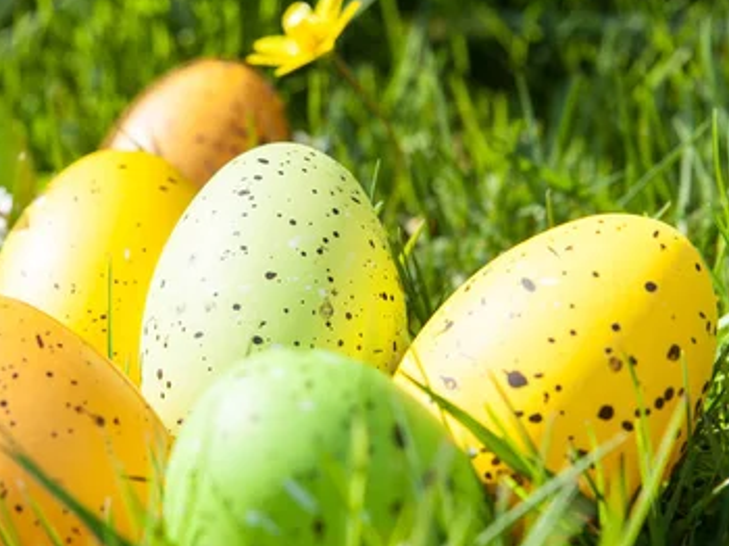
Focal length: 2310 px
Operator: Compute the norm of the vector from point (69, 242) to the green speckled egg near (307, 482). I need it in mm. No need to be exact.
Robot: Roughly 92 mm
Operator: camera to the green speckled egg near (307, 482) distance pls
I need it in mm. No need to be exact.
Robot: Roughly 318 mm
Operator: Give me the range from the camera to point (69, 242). I need it in mm. No need to be exact.
Robot: Roughly 394 mm
Operator: What's the length of the vector from point (602, 388) to point (115, 438) in mm? No need to be exact.
Robot: Roughly 73 mm
Operator: What's the range from the camera to point (176, 313) in mm? No need to be exact.
Robot: Roughly 363 mm
Operator: So how far away from us is point (602, 388) in this picture in mm? No need to be exact.
Robot: Roughly 342 mm
Operator: Tell me how far into the scene point (115, 438) sits, measured from the camera. I need it in mm. No need to be exact.
Robot: Roughly 345 mm
